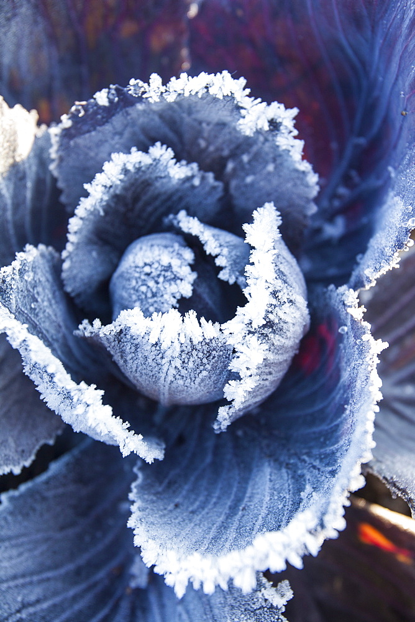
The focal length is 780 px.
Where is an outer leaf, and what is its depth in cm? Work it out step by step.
Location: (264, 465)
Endpoints: (167, 580), (373, 343)
Apparent size = √((373 − 167)² + (580 − 343)²) = 314 px
True size ≈ 11.5 cm
Depth = focal length × true size ÷ apparent size = 780 × 11.5 ÷ 314 = 28.6 cm
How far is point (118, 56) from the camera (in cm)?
37.3
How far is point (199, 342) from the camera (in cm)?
26.4
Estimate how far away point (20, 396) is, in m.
0.315
